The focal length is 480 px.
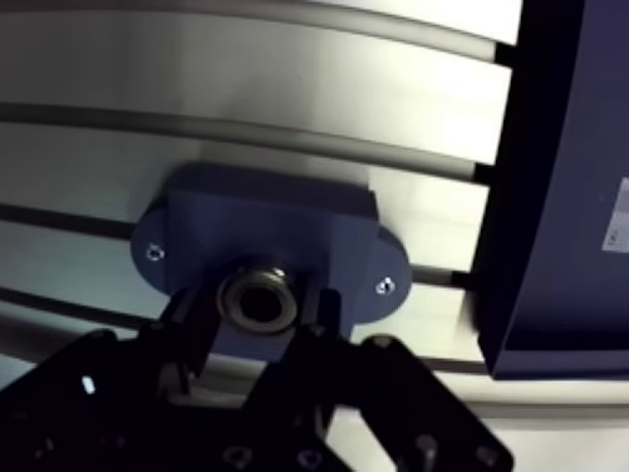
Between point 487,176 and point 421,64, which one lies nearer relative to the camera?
point 421,64

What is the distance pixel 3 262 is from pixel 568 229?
0.900ft

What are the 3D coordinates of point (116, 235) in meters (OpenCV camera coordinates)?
(-0.091, -0.001, 0.207)

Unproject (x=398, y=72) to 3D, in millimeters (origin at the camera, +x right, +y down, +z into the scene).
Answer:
(31, -61, 171)

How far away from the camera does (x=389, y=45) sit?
167 millimetres

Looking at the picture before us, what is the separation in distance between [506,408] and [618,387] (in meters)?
0.077

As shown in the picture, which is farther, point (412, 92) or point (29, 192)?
point (29, 192)

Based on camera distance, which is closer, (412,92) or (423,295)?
(412,92)

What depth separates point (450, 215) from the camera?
195 millimetres

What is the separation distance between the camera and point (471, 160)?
0.189 m

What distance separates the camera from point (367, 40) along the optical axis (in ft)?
0.546

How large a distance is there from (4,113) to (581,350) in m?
0.290

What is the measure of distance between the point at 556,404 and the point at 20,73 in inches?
12.84

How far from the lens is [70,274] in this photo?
21.4 cm

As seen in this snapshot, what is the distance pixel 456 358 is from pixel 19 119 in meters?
0.238

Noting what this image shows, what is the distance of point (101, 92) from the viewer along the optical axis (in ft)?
0.579

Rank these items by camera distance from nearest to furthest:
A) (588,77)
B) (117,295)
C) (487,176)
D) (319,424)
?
(319,424) → (588,77) → (487,176) → (117,295)

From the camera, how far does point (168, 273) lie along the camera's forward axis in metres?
0.181

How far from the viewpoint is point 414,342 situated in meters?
0.223

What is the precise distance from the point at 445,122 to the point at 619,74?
0.256 feet

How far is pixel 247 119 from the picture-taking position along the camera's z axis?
0.592ft

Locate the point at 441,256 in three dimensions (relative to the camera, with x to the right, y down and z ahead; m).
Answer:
(0.055, 0.009, 0.203)

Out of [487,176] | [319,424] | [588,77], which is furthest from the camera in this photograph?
[487,176]
